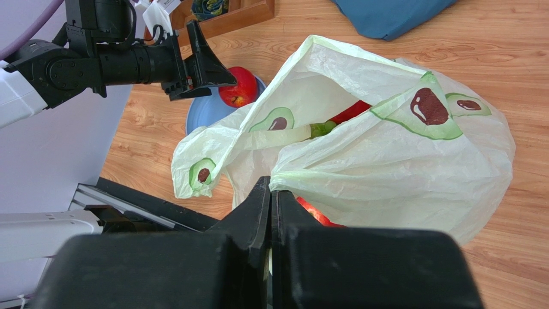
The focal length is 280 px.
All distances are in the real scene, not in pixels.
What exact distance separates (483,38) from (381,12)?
0.161m

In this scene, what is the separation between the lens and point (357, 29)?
0.505 m

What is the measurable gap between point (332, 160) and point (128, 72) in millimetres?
364

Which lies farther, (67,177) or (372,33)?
(67,177)

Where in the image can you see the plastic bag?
(387, 174)

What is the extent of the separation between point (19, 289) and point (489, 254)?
94.5 cm

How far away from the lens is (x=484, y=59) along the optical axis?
0.419 meters

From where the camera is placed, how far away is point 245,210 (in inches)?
3.93

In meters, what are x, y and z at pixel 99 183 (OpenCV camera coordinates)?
(-0.441, 0.076, 0.708)

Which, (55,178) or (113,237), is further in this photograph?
(55,178)

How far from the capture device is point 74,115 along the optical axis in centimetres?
66.8

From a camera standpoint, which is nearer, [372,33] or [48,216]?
[48,216]

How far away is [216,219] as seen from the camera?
1.768 ft

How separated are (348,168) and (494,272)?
366 millimetres

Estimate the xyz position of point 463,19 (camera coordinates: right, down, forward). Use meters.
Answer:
(0.314, -0.218, 0.446)

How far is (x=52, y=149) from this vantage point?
0.651m

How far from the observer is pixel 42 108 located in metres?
0.317

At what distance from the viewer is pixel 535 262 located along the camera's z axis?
33.9cm
